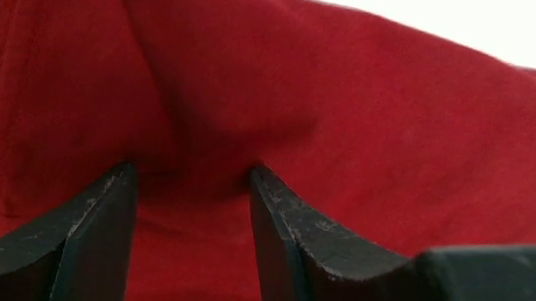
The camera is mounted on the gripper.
[request] how far ahead of the gripper tips is the red cloth seen at (47, 53) along its axis
(Unit: inches) Use a full sentence.
[reply] To be level with the red cloth seen at (47, 53), the gripper must still advance 0.3 inches.
[request] What lateral correction lines the TCP up with the red cloth seen at (47, 53), in inches? Use a full sentence.
[reply] Laterally, the red cloth seen at (47, 53) lies away from the gripper tips by 1.5 inches to the left.
